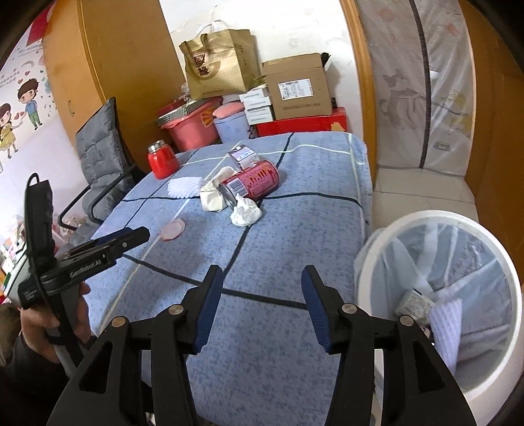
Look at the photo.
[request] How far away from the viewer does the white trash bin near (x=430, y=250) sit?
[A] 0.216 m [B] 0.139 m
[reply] A
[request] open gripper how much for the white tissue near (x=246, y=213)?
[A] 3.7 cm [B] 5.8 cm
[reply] A
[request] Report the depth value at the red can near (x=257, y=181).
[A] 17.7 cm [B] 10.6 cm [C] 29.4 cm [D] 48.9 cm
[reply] C
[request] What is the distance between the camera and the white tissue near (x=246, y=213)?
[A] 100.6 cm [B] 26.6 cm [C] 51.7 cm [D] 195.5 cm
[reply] B
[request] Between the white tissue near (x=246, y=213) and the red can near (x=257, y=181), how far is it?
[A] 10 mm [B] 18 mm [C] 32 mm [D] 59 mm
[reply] D
